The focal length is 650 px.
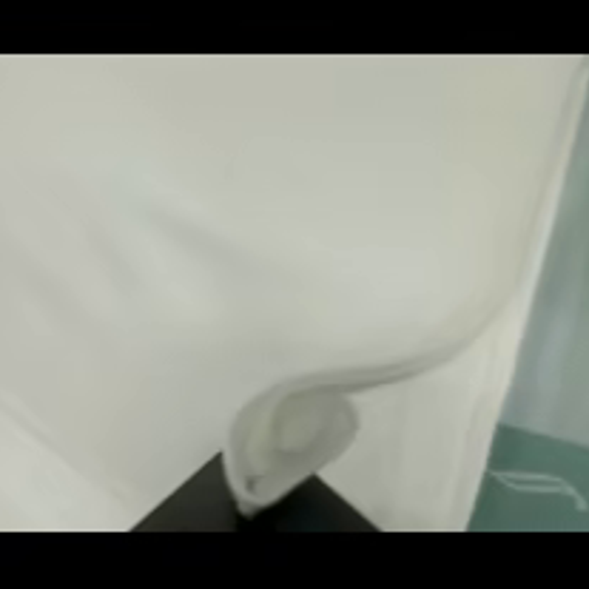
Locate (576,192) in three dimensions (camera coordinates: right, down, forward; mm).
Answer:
(71, -26, 172)

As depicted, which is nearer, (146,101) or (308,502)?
(308,502)

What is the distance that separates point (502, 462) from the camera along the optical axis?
218mm

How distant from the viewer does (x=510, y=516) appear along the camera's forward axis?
225 millimetres

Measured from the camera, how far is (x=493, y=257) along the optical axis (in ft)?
0.623

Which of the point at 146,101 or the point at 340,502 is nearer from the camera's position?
the point at 340,502

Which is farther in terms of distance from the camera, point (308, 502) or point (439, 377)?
point (439, 377)

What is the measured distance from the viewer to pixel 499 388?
8.12 inches

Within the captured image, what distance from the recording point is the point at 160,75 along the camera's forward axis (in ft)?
0.720

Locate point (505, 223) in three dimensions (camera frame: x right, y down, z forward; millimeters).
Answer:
(57, -19, 184)

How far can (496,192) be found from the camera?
7.16 inches

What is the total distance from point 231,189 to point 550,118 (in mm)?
101

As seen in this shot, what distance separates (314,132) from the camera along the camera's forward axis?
20.1 centimetres

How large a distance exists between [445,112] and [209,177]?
3.31 inches

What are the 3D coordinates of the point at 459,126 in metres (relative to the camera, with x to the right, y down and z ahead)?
(0.044, -0.045, 0.180)

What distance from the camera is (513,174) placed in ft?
0.584

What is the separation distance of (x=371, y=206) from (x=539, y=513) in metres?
0.116

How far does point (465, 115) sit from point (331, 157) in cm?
4.1

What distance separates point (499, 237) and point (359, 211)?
0.042 m

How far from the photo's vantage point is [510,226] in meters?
0.184
